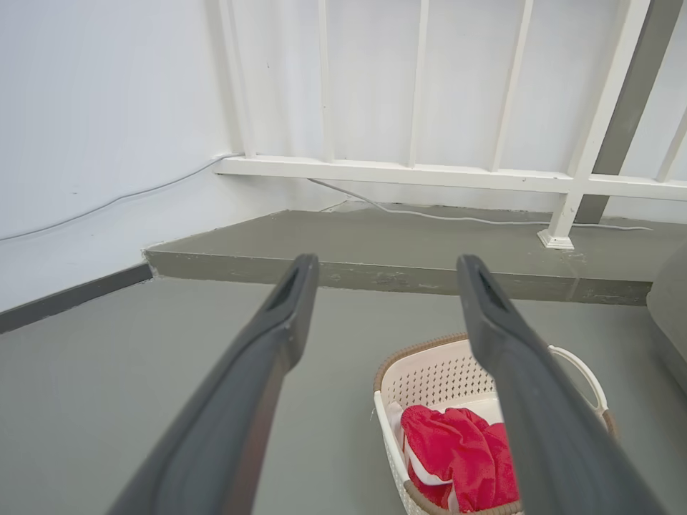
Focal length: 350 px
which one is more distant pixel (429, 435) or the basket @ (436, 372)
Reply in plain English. The basket @ (436, 372) is the farther one.
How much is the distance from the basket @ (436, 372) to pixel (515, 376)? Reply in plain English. They're about 49.4 centimetres apart.
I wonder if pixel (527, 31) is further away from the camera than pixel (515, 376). yes
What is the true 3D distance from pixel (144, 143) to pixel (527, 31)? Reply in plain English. About 79.5 centimetres, straight-line.
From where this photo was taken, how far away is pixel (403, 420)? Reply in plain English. Looks like 48.6 centimetres.
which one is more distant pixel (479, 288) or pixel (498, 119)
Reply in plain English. Pixel (498, 119) is the farther one.
